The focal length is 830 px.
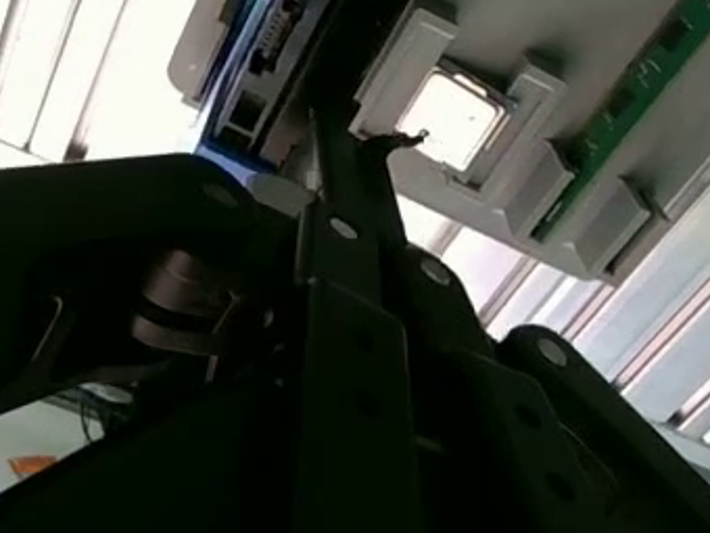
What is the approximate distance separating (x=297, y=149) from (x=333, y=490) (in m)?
0.104

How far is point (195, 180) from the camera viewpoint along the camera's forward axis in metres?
0.110

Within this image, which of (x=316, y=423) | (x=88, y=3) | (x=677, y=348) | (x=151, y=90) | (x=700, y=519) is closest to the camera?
(x=316, y=423)

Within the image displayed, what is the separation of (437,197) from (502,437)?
256 mm

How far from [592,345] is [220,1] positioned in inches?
9.01

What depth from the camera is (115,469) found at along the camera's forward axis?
0.072 m

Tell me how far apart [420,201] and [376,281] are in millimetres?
229

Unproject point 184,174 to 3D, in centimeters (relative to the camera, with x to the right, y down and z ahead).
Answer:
(-2.3, -1.2, 11.0)

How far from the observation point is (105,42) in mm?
307

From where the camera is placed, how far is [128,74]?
12.39 inches

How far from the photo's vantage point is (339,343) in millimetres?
92

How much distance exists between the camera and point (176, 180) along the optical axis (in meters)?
0.108

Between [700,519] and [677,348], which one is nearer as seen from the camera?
[700,519]

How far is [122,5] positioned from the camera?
29.9cm

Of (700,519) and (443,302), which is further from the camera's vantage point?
(443,302)

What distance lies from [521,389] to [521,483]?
0.017 m

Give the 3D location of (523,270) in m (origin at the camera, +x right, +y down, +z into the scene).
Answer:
(0.073, 0.002, 0.371)

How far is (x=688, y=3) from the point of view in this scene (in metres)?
0.293

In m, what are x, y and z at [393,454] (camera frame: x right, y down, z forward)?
(0.004, 0.018, 0.080)

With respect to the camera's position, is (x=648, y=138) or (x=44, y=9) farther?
(x=648, y=138)

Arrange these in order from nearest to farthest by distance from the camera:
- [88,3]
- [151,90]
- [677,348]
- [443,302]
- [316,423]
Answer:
[316,423] → [443,302] → [88,3] → [151,90] → [677,348]

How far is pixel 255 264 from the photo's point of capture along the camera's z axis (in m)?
0.110

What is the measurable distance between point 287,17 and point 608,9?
0.598ft
